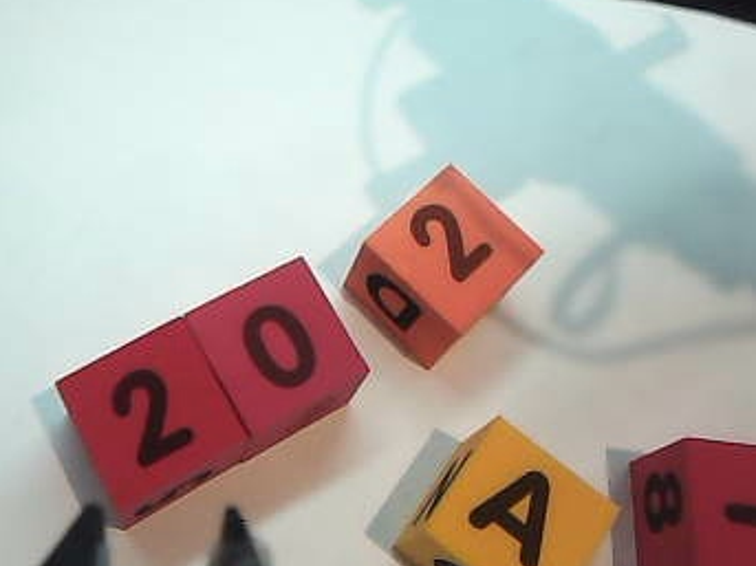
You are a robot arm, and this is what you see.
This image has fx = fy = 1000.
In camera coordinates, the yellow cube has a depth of 340 mm.
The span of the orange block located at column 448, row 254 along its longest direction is 70 mm.
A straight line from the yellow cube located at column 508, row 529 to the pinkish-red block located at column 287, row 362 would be 92 mm long.
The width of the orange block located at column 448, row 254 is 50 mm.
